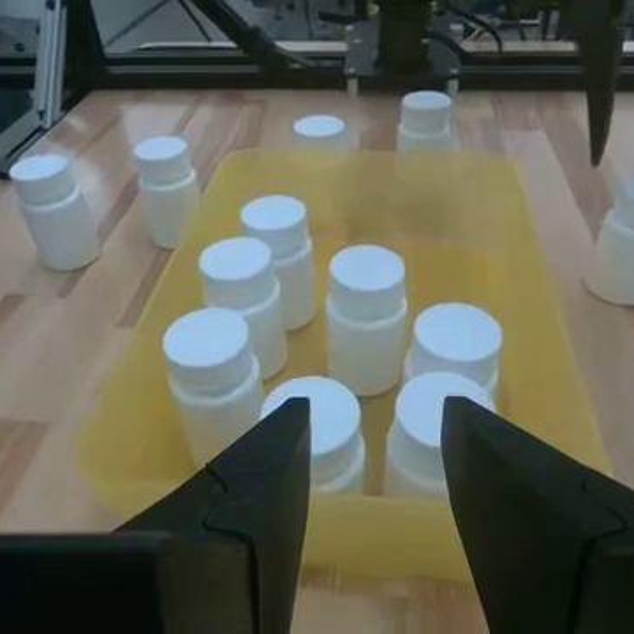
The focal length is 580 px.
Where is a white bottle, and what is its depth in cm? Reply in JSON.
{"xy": [51, 203], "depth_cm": 36.6}
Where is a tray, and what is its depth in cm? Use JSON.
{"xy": [428, 203], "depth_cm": 38.8}
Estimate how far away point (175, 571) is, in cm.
3.8
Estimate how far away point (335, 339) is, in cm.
27.3
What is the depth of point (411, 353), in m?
0.239
